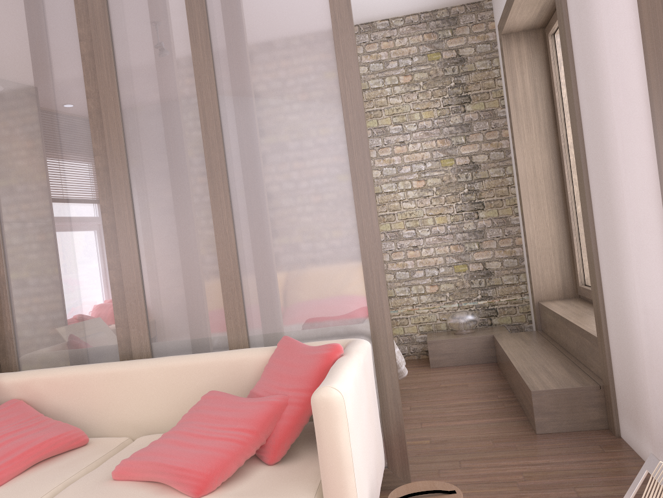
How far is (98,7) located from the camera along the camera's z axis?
9.59ft

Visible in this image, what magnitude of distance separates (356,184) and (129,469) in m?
1.51

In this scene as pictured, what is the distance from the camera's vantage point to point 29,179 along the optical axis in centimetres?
307

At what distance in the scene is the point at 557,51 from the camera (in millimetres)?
4551

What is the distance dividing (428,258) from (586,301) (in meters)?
1.45

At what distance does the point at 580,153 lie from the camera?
117 inches

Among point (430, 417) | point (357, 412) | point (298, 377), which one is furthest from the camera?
point (430, 417)

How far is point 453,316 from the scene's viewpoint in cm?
515

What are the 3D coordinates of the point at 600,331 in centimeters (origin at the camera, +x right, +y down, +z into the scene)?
(141, 43, 302)

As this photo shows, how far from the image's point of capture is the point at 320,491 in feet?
5.84

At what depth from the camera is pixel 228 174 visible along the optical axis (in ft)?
9.17

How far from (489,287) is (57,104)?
389cm

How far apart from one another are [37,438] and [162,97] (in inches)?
65.5

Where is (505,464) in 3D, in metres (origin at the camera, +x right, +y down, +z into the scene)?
(0.85, 1.05, 2.81)

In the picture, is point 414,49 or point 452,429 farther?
point 414,49

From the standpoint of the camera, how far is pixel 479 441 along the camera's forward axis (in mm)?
3160

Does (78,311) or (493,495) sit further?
(78,311)

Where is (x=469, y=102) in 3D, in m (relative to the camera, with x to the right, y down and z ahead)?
(1.29, -1.36, 5.34)

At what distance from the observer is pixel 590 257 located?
3034 millimetres

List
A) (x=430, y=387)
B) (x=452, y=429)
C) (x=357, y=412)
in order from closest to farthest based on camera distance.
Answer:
(x=357, y=412) → (x=452, y=429) → (x=430, y=387)

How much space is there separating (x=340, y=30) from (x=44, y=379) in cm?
214

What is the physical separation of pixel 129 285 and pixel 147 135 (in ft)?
2.52

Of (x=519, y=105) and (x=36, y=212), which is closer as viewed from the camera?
(x=36, y=212)
